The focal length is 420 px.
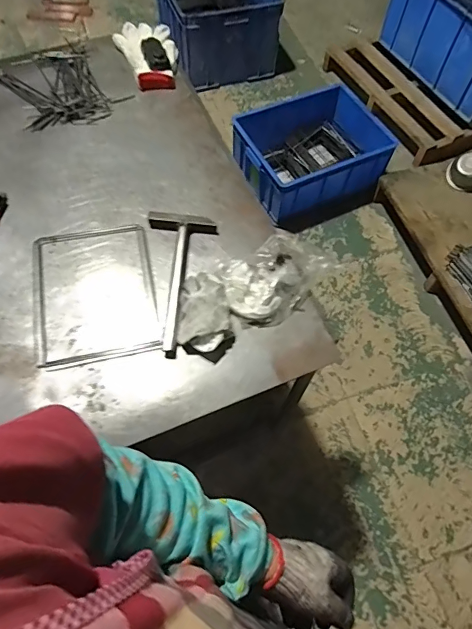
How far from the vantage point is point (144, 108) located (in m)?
0.96

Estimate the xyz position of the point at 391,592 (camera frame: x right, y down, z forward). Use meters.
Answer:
(0.416, 0.745, 1.127)

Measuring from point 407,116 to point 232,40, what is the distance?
888 mm

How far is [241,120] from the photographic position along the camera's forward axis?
1.72 metres

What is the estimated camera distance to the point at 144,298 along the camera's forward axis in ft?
2.39

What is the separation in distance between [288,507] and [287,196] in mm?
1071

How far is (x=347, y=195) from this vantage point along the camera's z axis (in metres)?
1.72

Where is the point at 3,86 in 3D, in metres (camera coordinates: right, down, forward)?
(-0.524, -0.516, 0.968)

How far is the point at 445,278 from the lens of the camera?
4.871 ft

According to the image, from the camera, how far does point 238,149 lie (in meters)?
1.76

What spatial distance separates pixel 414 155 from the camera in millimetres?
1831

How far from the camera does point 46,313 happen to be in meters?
0.71

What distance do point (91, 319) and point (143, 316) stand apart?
0.290 ft

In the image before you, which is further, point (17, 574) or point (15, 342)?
point (15, 342)

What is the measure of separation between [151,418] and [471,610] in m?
1.08

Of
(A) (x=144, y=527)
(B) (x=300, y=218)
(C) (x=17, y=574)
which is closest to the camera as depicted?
(C) (x=17, y=574)

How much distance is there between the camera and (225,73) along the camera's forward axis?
2106 mm

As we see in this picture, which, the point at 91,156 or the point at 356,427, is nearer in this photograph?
the point at 91,156

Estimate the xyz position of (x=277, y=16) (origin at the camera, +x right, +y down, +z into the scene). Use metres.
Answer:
(0.189, -1.353, 1.935)

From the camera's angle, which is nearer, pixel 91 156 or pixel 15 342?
pixel 15 342

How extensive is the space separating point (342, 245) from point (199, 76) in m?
1.13

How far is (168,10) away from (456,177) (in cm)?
149.3

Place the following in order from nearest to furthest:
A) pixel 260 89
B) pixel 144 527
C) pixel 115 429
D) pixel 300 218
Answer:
1. pixel 144 527
2. pixel 115 429
3. pixel 300 218
4. pixel 260 89
